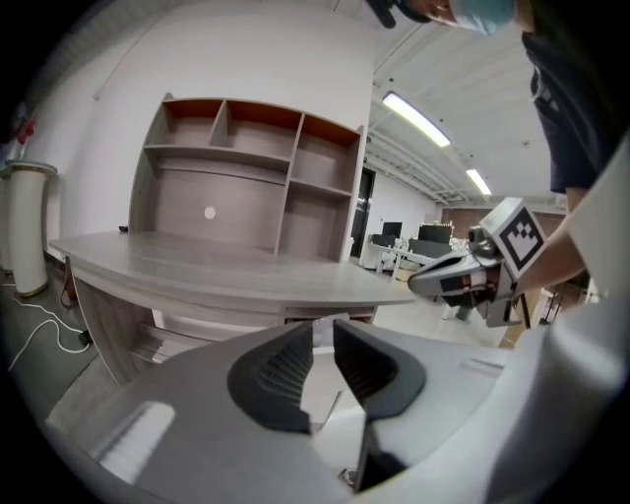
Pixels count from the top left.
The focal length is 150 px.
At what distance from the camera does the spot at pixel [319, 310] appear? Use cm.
27.6 cm from the camera.

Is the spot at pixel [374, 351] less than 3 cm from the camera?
No

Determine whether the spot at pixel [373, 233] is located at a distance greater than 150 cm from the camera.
Yes

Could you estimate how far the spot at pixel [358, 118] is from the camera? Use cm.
Somewhere near 61.4 cm.

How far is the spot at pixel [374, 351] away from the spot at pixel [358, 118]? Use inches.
That's roughly 37.3 in.

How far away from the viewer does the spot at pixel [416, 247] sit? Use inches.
89.2 in, roughly.

